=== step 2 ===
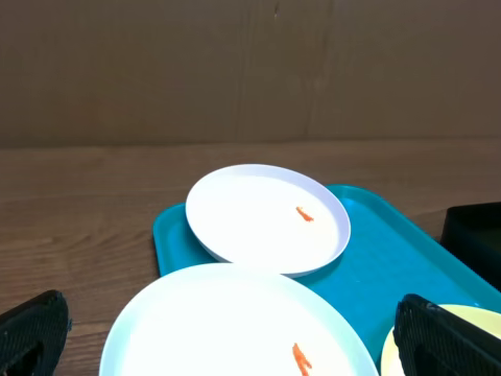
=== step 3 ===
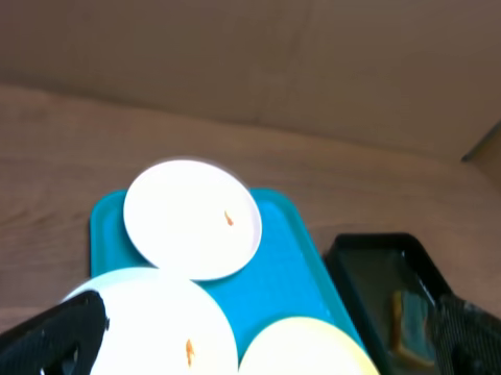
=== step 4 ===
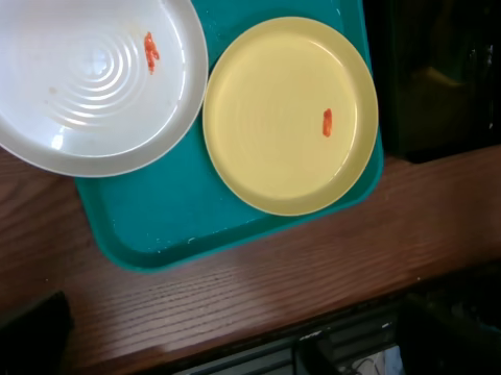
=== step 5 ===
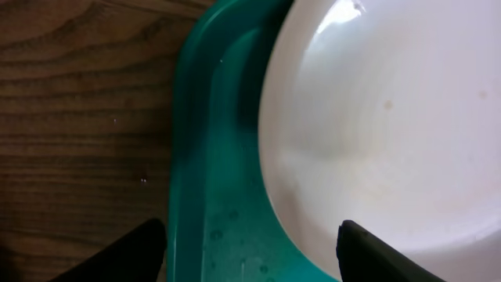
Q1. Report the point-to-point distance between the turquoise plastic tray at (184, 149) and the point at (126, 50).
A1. About 5.6 cm.

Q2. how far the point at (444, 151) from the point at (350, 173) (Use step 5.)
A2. About 5.3 cm.

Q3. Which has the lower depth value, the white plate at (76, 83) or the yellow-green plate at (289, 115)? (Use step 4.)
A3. The white plate.

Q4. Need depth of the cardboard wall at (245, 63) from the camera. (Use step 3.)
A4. About 60.8 cm.

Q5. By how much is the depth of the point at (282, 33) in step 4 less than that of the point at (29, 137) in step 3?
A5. 17.1 cm.

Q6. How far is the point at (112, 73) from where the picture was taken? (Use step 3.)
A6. About 57.4 cm.

